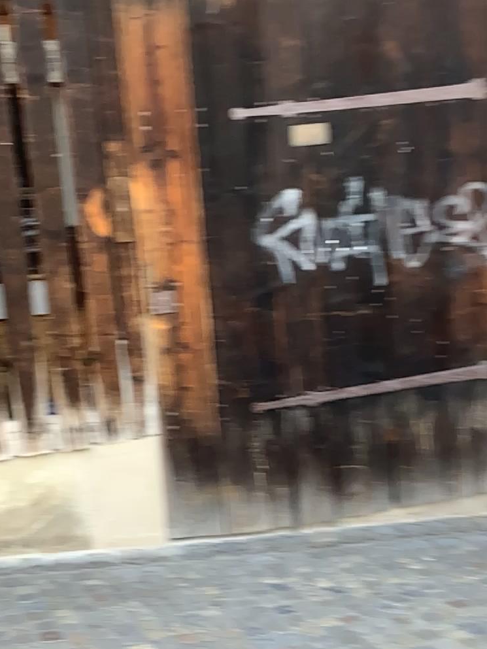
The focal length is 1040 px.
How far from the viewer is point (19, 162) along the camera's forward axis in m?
4.60

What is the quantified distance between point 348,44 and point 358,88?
8.0 inches

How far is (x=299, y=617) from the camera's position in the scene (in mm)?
4140

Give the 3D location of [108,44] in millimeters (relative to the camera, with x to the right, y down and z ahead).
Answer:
(-596, -1223, 4675)

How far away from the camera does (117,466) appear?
488 centimetres

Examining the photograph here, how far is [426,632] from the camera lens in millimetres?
3990

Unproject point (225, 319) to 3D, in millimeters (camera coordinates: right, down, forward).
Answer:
(-85, -23, 4977)

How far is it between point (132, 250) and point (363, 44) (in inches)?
57.6

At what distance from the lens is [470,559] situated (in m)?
4.83

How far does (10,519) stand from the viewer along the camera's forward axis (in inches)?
188

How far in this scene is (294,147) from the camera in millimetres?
4982

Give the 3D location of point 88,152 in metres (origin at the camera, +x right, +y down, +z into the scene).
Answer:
(-0.69, -0.76, 4.69)

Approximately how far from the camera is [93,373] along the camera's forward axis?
480 centimetres

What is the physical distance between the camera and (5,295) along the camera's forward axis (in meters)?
4.64
